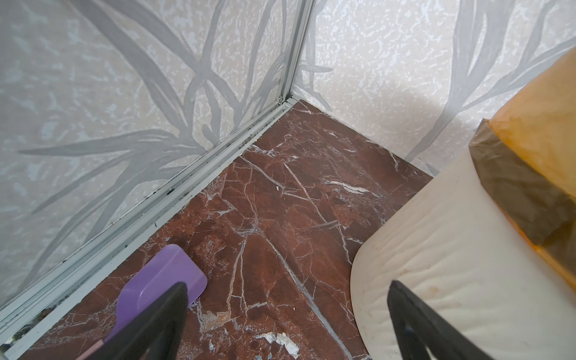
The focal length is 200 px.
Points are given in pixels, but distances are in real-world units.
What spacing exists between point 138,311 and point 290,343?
175 mm

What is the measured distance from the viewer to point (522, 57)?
0.353m

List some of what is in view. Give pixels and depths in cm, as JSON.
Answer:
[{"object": "purple scraper", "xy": [162, 274], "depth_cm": 23.2}, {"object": "bin", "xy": [436, 250], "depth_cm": 17.1}]

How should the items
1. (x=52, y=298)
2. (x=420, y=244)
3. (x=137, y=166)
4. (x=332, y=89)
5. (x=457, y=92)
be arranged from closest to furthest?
(x=420, y=244) → (x=52, y=298) → (x=137, y=166) → (x=457, y=92) → (x=332, y=89)

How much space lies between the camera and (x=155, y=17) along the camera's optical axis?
0.227 meters

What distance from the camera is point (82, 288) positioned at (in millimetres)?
228

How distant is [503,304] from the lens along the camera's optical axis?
123 millimetres

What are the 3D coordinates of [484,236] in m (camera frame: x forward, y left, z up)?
(0.138, -0.136, -0.037)

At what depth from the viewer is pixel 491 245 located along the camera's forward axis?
0.438ft

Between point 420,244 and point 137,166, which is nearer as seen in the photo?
point 420,244

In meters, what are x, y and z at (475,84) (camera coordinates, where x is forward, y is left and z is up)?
(0.402, -0.377, 0.176)

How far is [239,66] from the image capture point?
393 mm

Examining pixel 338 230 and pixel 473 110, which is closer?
pixel 338 230

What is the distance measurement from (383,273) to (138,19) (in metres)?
0.375

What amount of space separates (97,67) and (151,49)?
0.199 feet

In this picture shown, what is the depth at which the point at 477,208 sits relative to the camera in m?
0.147

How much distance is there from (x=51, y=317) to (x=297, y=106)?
1.745 ft

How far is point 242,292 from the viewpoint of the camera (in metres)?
0.264
